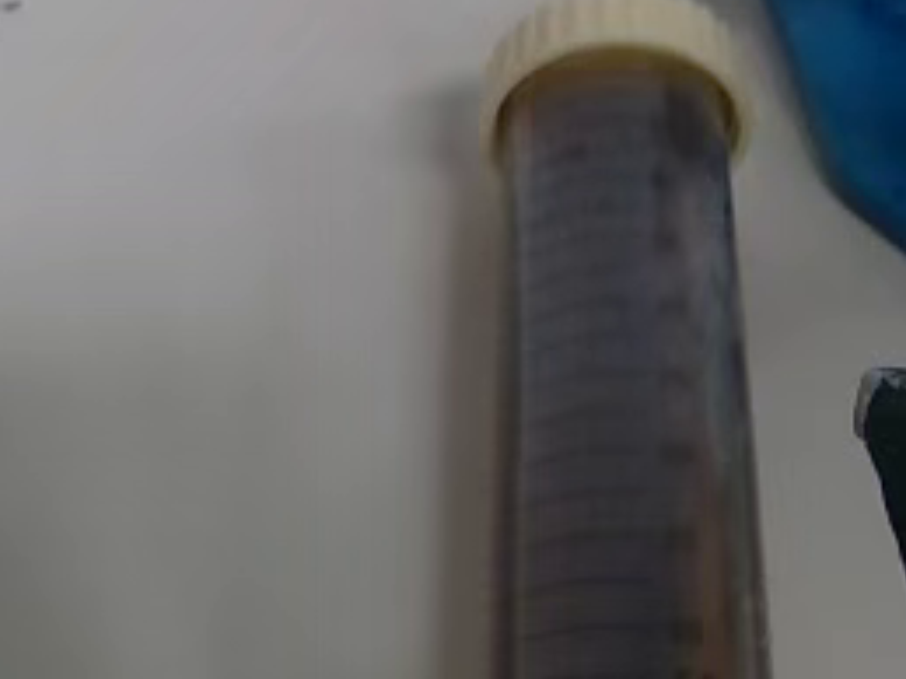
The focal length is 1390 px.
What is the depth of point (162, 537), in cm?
16.6
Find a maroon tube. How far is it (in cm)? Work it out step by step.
Location: (634, 607)
Edge pixels: (490, 524), (755, 510)
Size in pixels = sqrt((755 - 490)^2 + (524 - 510)^2) = 265 px
Real size ≈ 2.6 cm
Distance = focal length * real size / size in pixels = 1390 * 2.6 / 265 = 13.6 cm
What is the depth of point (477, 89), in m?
0.21
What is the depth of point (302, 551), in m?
0.16
